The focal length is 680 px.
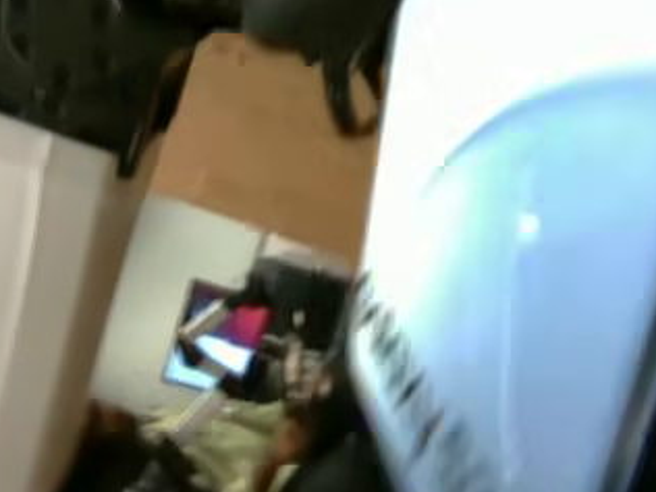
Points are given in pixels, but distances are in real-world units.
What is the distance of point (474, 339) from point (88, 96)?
18.6 centimetres

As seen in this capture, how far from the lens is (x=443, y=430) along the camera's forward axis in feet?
0.247

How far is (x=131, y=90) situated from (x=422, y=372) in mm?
173

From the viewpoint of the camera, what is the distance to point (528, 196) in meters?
0.066

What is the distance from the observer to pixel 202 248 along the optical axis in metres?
3.970

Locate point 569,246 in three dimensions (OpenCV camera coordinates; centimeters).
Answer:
(2.2, 0.0, 6.0)

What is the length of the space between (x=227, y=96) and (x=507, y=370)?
78.5cm

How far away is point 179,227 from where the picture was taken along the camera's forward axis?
13.038ft

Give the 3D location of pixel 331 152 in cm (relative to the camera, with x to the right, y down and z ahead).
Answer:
(0.5, -11.4, 83.6)

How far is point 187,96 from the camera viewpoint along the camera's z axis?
81.8 centimetres

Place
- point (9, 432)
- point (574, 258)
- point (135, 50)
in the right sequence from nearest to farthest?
1. point (574, 258)
2. point (135, 50)
3. point (9, 432)

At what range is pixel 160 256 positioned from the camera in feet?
12.812

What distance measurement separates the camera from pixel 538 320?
0.063 meters

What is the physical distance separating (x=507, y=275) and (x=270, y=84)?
0.772m

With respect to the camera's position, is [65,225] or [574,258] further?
[65,225]

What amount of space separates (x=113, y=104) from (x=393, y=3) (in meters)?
0.140

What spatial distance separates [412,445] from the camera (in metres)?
0.081

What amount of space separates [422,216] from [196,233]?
3.972 m

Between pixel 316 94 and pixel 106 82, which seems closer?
pixel 106 82

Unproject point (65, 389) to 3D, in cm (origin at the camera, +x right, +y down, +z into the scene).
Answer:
(-11.0, 6.0, 28.7)

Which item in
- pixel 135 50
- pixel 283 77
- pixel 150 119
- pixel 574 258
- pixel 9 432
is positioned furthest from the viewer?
pixel 283 77

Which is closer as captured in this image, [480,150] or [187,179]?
[480,150]

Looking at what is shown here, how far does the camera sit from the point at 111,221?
0.859 ft
